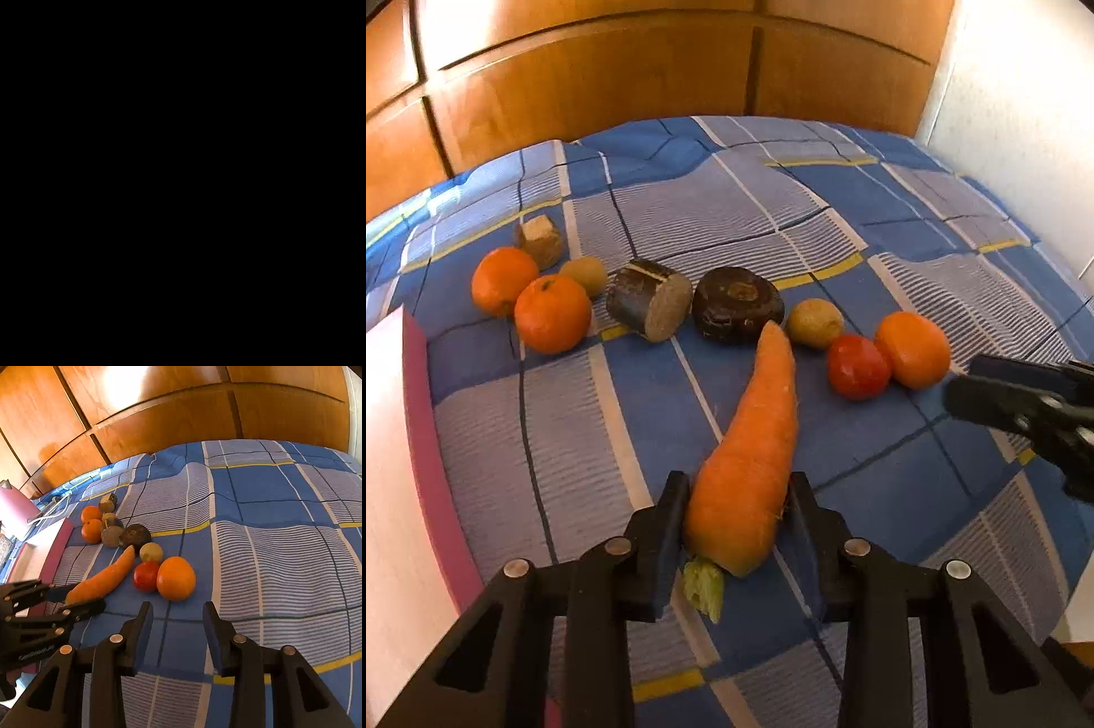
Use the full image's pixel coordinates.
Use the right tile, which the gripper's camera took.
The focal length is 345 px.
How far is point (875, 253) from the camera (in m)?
0.193
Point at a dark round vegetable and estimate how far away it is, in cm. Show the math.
Location: (736, 304)
Endpoints: (693, 294), (782, 319)
Span in the image = sqrt((782 - 693)**2 + (319 - 294)**2) = 92 px
Actual span ~ 4.3 cm
Depth = focal length * actual span / span in the image = 345 * 4.3 / 92 = 16.1 cm
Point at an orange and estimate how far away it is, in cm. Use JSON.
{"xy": [913, 351], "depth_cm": 14.0}
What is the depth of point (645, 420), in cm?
14.1
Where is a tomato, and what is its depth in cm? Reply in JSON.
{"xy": [857, 368], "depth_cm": 14.0}
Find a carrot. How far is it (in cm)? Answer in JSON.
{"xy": [753, 459], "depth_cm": 10.8}
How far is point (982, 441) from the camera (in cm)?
14.4
